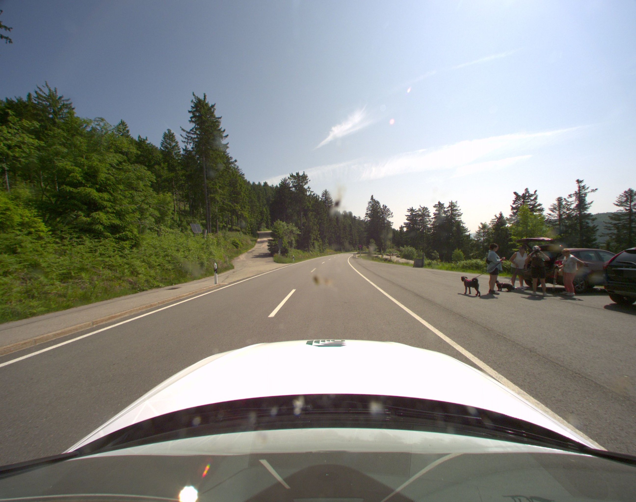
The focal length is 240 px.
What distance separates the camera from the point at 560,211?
195ft

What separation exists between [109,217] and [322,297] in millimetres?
11313

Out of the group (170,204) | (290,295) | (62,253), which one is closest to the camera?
(290,295)

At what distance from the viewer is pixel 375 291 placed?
8.79m

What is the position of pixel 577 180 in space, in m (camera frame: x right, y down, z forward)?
(56.70, -15.13, 52.85)

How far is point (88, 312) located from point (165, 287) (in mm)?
5411

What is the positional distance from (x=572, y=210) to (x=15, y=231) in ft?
267

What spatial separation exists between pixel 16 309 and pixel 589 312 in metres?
14.5

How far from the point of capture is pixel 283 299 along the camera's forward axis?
7.61 meters

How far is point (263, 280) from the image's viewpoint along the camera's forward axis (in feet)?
43.2

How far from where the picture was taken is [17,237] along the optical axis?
26.4ft

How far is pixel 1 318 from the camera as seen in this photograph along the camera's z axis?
5.90 meters

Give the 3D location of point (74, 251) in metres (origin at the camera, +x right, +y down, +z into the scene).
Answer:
(-9.22, 0.05, 8.85)

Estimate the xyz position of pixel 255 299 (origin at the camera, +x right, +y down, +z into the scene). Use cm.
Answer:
(-220, 162, 781)

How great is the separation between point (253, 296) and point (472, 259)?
88755 mm

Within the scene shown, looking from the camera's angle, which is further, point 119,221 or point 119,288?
point 119,221

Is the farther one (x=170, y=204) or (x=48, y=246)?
(x=170, y=204)

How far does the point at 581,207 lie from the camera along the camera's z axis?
51860 millimetres

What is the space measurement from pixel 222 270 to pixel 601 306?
2123cm

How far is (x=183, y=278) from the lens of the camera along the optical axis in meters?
13.5

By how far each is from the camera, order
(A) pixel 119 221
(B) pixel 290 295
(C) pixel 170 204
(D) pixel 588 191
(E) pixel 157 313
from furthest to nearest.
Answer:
(D) pixel 588 191 > (C) pixel 170 204 > (A) pixel 119 221 > (B) pixel 290 295 > (E) pixel 157 313

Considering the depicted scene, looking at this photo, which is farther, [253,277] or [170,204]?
[170,204]

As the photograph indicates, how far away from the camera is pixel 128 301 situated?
25.7 feet
